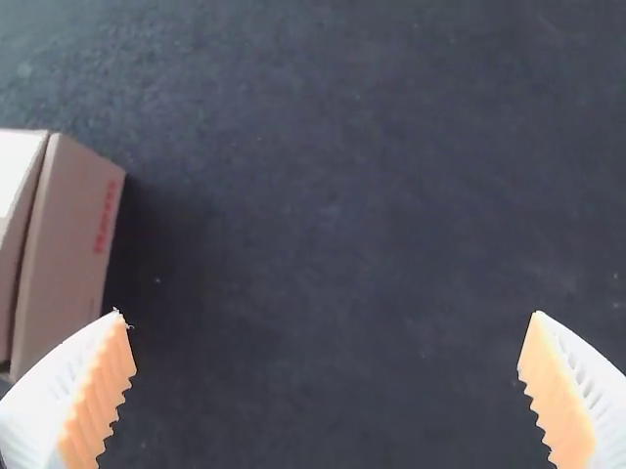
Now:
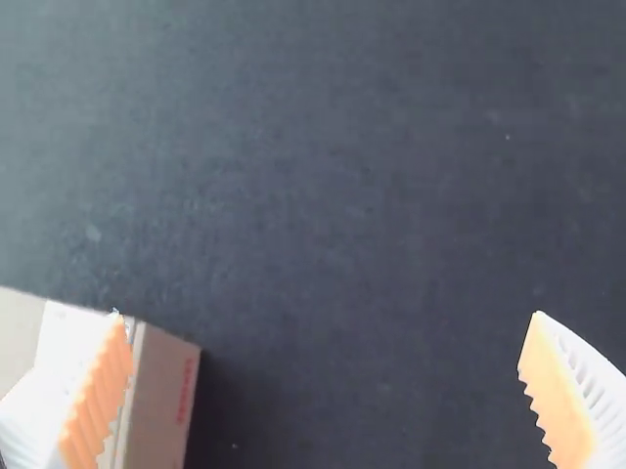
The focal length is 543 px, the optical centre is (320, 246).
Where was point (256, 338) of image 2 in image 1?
[185, 158]
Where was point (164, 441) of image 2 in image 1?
[81, 277]
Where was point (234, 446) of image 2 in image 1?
[157, 280]
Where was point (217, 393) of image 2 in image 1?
[141, 222]
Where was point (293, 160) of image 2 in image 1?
out of view
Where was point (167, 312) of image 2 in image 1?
[93, 138]
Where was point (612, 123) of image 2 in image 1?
out of view
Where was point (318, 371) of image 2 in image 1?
[251, 193]
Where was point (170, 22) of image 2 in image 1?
out of view
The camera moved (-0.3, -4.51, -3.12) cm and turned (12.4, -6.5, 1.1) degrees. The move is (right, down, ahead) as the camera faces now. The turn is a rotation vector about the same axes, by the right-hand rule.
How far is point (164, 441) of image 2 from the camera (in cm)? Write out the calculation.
In image 1: (81, 277)
Lens distortion: too large to triangulate
Estimated depth ≈ 31.8 cm
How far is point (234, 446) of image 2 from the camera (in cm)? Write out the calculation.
In image 1: (157, 280)
Lens distortion: too large to triangulate
Estimated depth ≈ 34.3 cm
